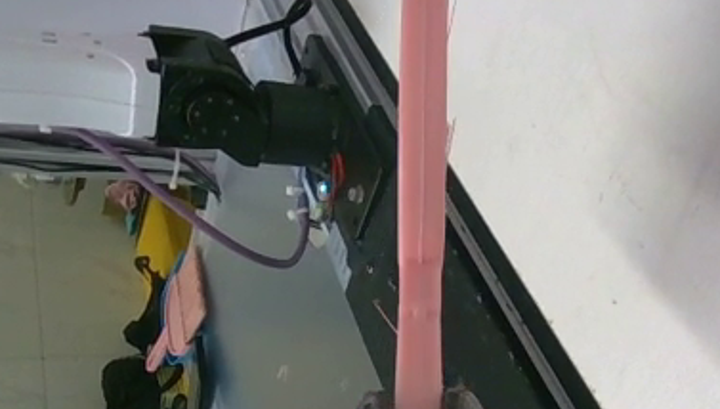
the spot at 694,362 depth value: 12 inches.
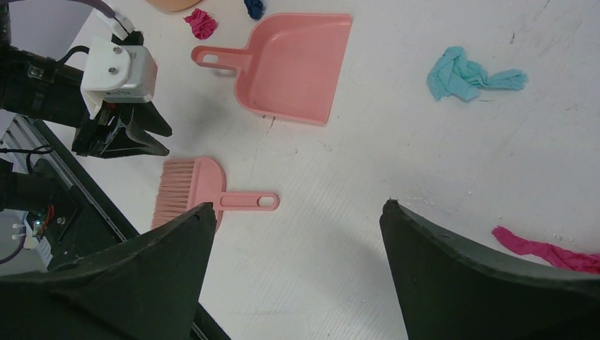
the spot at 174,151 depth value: 18 inches.
